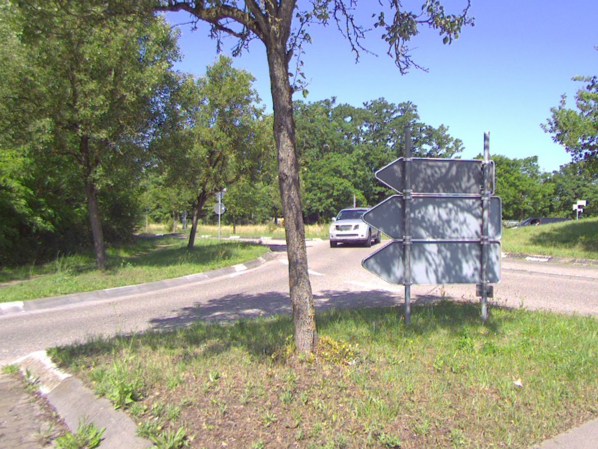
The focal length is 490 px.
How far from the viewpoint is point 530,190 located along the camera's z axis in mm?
51811

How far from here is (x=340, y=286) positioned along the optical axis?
10.0m

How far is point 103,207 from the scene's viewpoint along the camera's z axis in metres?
22.0

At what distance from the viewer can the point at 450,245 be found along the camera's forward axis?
591cm

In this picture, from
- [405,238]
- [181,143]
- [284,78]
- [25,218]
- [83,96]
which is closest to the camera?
[284,78]

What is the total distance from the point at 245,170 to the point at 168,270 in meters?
7.86

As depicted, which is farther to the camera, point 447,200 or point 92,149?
point 92,149

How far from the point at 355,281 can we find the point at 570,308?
167 inches

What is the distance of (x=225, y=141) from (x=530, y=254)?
35.3 ft

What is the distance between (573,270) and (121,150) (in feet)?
37.5

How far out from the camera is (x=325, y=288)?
9724 mm

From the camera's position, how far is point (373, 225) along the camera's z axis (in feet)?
18.6

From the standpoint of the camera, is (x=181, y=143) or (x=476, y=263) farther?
(x=181, y=143)

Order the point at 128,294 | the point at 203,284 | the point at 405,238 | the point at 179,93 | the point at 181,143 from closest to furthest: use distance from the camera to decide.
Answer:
the point at 405,238 → the point at 128,294 → the point at 203,284 → the point at 179,93 → the point at 181,143

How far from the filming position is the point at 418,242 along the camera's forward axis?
576 cm

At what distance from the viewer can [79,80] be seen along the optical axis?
36.8 ft

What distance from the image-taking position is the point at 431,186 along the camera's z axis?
5.83 meters

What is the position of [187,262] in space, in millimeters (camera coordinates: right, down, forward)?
(-3008, 987, 13243)

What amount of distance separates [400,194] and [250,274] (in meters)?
7.16

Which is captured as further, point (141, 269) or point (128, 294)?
point (141, 269)

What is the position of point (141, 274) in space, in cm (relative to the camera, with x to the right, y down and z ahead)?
(-353, 107, 1104)

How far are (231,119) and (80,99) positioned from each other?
7.66 m

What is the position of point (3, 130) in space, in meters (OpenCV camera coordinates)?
(-6.21, -1.90, 10.27)
